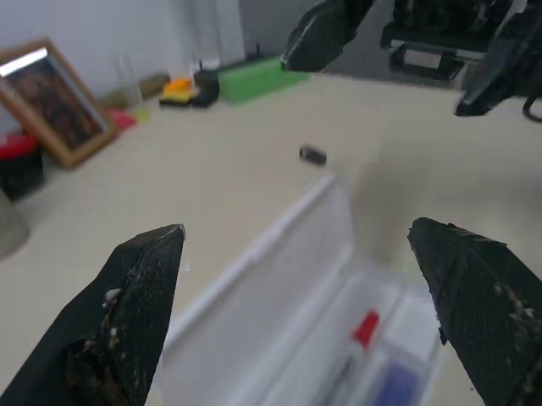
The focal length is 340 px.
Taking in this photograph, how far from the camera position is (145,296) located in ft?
0.235

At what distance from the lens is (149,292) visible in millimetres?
74

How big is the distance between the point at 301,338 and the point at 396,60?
0.218 metres

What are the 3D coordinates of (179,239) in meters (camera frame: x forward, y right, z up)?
(0.099, -0.027, -0.010)

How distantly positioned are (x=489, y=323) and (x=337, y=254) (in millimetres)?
268

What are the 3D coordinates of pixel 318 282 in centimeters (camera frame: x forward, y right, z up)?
(31.6, 4.2, -7.3)

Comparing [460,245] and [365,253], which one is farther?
[365,253]

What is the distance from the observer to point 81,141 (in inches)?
23.56

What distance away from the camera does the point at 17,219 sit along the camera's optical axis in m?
0.410

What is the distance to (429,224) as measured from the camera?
96 millimetres

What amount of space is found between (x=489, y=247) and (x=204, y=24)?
35.55 inches

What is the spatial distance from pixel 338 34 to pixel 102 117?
0.613 meters

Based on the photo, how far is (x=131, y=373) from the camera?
2.52 inches

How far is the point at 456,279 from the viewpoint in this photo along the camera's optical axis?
79mm

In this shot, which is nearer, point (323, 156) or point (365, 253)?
point (365, 253)

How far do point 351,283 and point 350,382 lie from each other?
92 mm

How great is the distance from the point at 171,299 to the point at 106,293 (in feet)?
0.090

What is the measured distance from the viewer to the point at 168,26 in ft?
2.719

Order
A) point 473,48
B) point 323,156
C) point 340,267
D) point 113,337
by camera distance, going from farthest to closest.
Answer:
1. point 323,156
2. point 340,267
3. point 473,48
4. point 113,337

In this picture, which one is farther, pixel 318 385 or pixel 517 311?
pixel 318 385

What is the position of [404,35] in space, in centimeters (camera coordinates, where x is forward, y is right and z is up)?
(17.8, 6.9, 8.9)

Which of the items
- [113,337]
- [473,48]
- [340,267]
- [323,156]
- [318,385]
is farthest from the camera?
[323,156]

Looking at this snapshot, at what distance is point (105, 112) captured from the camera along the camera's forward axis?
65.6cm
